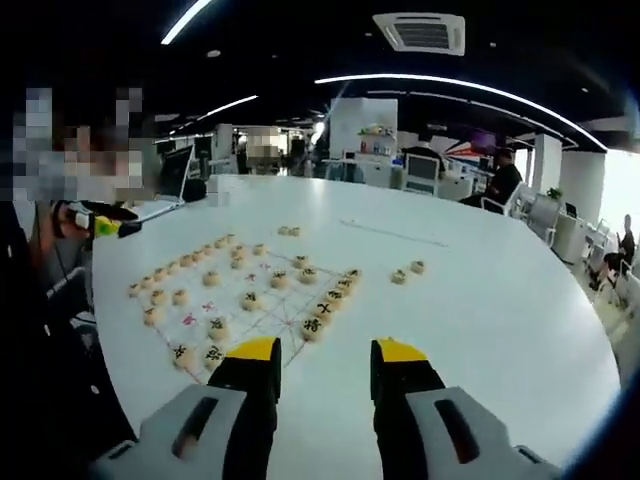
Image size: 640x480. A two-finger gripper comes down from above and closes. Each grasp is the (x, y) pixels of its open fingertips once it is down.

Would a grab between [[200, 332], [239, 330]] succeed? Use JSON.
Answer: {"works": true}

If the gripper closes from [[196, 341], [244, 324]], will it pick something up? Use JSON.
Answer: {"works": true}

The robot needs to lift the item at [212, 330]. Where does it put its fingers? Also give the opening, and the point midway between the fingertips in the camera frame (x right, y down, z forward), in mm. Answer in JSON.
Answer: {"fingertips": [[201, 337], [236, 324]], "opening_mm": 47, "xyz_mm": [-121, 102, 203]}

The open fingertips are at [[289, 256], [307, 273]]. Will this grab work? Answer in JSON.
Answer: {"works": false, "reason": "blocked"}

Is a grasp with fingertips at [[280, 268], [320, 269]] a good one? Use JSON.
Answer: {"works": false, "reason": "misses"}

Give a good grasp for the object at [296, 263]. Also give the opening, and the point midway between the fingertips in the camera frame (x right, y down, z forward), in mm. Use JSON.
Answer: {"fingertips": [[289, 262], [313, 264]], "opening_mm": 40, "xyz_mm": [-40, 37, 346]}

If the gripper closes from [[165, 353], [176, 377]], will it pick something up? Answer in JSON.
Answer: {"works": false, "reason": "slips"}

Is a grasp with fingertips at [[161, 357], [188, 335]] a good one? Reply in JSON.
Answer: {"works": false, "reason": "misses"}

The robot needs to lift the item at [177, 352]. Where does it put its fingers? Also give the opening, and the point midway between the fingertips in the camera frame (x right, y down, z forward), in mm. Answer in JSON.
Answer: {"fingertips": [[168, 368], [198, 347]], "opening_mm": 46, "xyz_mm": [-149, 122, 159]}

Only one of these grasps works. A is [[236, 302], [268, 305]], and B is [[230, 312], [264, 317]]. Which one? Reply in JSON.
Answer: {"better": "A", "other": "misses"}

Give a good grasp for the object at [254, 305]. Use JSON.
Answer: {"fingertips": [[235, 306], [269, 299]]}

